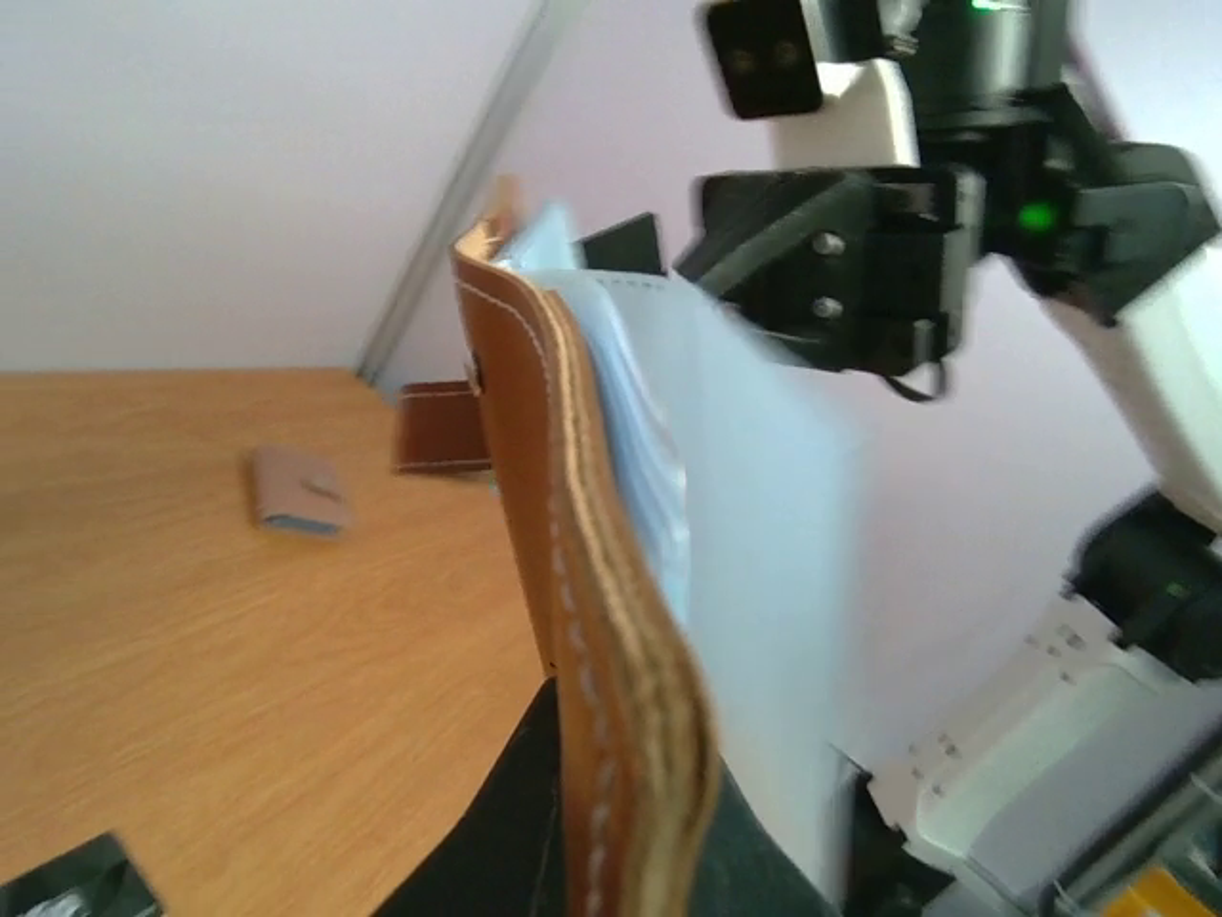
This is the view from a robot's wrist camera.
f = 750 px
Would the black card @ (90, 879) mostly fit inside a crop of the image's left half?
Yes
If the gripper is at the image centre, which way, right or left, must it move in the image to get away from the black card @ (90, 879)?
Right
